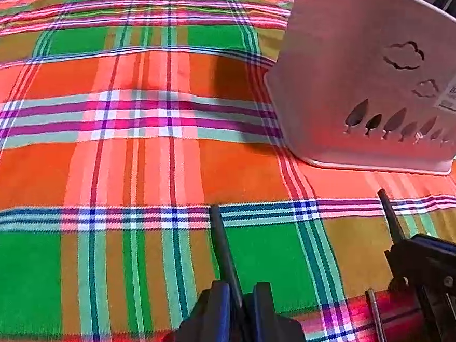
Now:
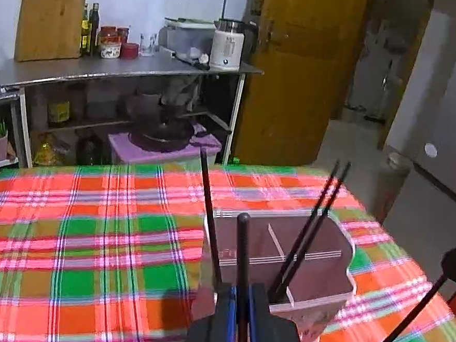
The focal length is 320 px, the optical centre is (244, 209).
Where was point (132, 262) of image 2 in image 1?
[171, 19]
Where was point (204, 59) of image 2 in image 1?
out of view
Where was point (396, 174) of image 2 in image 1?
hidden
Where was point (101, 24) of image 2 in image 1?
out of view
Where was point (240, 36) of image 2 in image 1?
out of view
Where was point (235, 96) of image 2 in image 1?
out of view
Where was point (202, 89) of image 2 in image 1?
out of view
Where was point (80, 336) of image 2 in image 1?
[60, 96]
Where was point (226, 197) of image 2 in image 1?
hidden
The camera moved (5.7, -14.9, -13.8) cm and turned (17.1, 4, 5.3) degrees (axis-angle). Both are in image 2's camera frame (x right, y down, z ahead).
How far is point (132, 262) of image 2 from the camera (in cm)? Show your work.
In image 1: (171, 19)
Lens distortion: too large to triangulate
Depth ≈ 40.0 cm
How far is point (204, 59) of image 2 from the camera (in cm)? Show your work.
In image 1: out of view, so can't triangulate
Depth ≈ 138.8 cm
